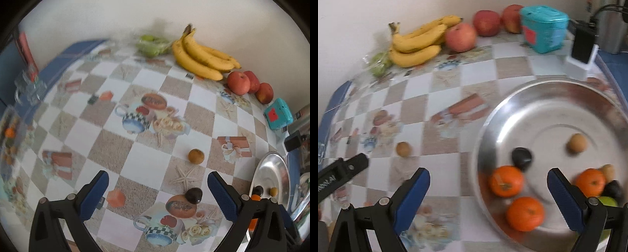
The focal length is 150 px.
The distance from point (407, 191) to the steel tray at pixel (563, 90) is 22.3 centimetres.
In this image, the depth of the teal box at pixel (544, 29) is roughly 21.3 centimetres.
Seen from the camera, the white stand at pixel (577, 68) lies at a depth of 20.3 centimetres.
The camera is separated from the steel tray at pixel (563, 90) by 19.1 centimetres.
